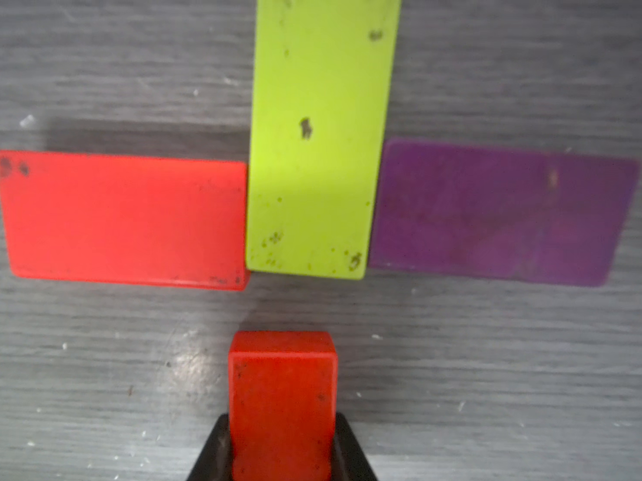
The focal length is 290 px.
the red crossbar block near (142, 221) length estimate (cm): 6
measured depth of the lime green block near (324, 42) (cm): 6
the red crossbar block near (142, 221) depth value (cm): 7
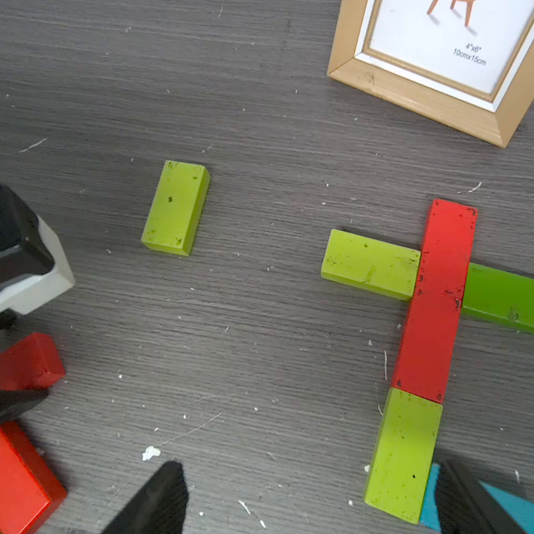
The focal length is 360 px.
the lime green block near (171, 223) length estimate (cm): 6
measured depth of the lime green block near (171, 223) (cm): 25
